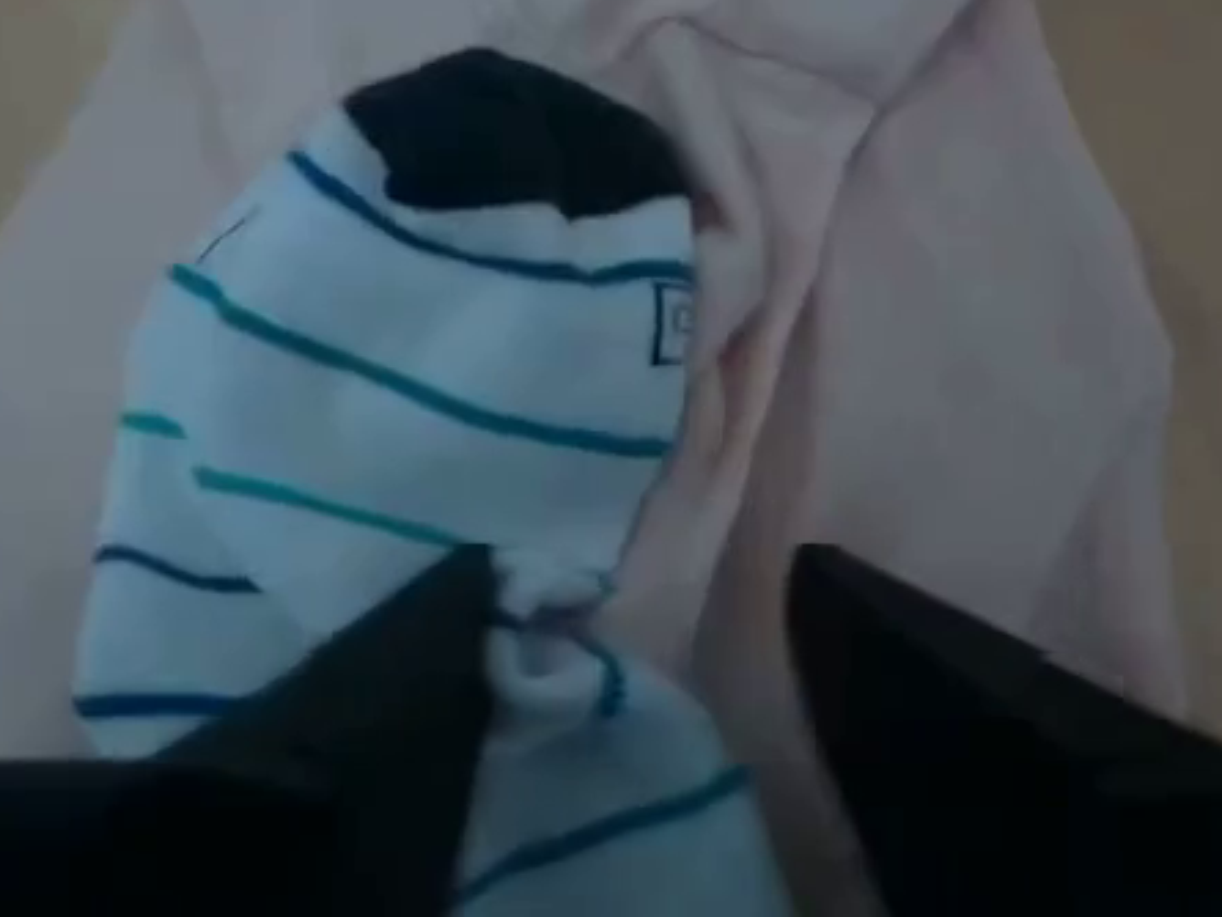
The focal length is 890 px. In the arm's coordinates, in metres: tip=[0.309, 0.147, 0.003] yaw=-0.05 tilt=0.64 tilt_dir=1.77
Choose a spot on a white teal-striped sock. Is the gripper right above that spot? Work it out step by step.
White teal-striped sock: pixel (418, 451)
Where the gripper would land: (646, 577)
Error right in the image ≈ -0.024 m
Error up in the image ≈ 0.013 m
Image right, in the arm's axes = (cos(yaw), sin(yaw)) = (cos(-0.05), sin(-0.05)) = (0.999, -0.050)
Image up, in the arm's axes = (-sin(yaw), cos(yaw)) = (0.050, 0.999)
Move = error right * image right + error up * image up = -0.024 * (0.999, -0.050) + 0.013 * (0.050, 0.999) = (-0.023, 0.014) m
Target = tip + move = (0.309, 0.147) + (-0.023, 0.014) = (0.286, 0.161) m
Length of the move = sqrt((-0.023)^2 + 0.014^2) = 0.027 m
Lined up (within 0.02 m)? 0.027 >= 0.02, so no
